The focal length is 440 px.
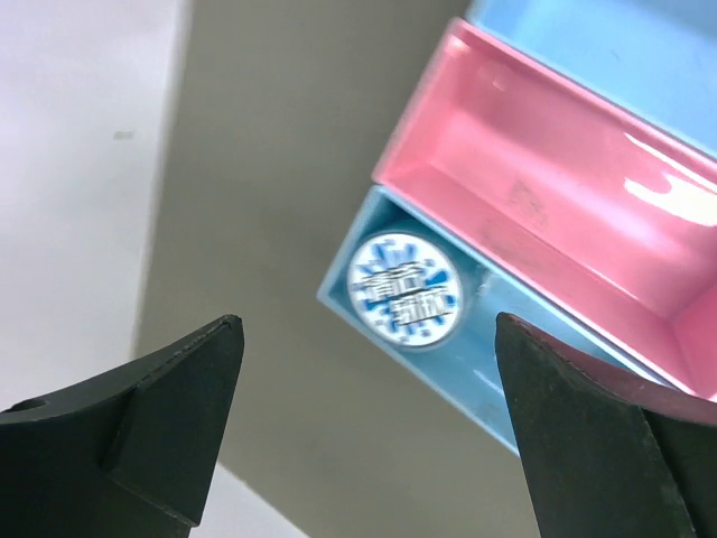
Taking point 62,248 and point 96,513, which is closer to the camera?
point 96,513

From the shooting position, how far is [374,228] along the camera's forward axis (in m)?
0.221

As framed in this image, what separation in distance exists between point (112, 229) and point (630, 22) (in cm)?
37.7

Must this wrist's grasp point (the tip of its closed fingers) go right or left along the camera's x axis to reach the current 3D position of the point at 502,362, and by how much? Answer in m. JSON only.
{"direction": "right", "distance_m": 0.044}

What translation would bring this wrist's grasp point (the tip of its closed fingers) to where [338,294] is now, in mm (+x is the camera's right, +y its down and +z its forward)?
(-15, -6, 92)

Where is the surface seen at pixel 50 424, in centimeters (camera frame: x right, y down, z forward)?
(-4.5, 2.2, 6.2)

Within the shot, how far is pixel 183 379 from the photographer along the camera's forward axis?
0.104 metres

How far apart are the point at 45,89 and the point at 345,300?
22.6 centimetres

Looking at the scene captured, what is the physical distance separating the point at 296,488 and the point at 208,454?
0.321 meters

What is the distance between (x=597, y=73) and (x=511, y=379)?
16.7 cm

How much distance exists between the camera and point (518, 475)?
295 mm

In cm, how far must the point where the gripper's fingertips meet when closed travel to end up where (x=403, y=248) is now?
6.6

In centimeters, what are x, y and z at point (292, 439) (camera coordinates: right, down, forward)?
(-6.3, 15.1, 38.7)

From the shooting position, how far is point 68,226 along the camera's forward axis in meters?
0.324

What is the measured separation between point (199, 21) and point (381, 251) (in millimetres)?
232

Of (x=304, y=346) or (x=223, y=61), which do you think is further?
(x=304, y=346)

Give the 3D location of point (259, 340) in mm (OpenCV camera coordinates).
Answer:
(-89, 60, 370)

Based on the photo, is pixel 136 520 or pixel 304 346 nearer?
pixel 136 520

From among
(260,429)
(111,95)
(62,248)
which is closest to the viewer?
(111,95)

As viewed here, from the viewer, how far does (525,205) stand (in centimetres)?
24.3

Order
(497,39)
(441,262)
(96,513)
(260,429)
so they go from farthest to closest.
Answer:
1. (260,429)
2. (441,262)
3. (497,39)
4. (96,513)

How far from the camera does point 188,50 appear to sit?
1.054 ft

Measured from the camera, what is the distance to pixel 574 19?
0.210 metres

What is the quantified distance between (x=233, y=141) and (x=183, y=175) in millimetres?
63

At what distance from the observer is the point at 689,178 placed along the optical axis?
0.678ft

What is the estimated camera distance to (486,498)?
31.2 centimetres

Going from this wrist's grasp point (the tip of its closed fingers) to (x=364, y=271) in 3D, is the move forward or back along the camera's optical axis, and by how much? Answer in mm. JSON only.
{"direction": "forward", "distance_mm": 71}
